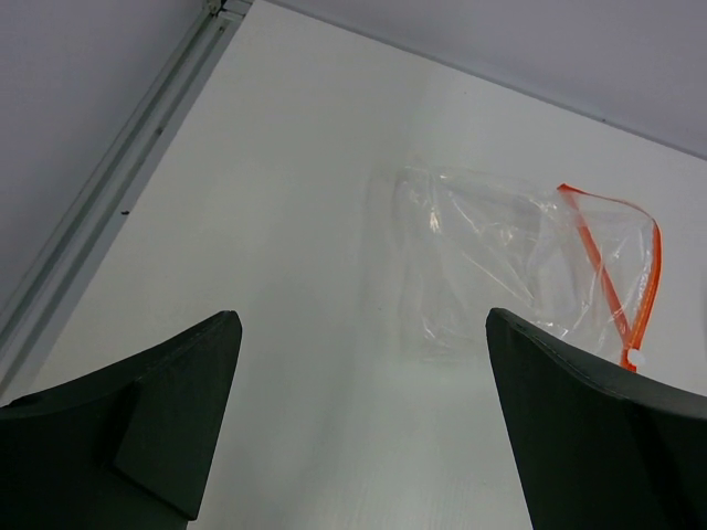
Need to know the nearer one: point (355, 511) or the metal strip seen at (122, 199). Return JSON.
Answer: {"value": "point (355, 511)"}
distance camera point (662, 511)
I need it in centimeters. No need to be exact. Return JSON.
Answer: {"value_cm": 7}
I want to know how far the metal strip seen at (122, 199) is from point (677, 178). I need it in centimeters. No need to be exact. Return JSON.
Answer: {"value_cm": 74}
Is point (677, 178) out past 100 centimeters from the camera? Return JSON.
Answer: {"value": false}
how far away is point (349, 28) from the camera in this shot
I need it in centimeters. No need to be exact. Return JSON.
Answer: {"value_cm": 64}
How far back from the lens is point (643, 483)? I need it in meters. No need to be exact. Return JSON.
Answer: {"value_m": 0.07}
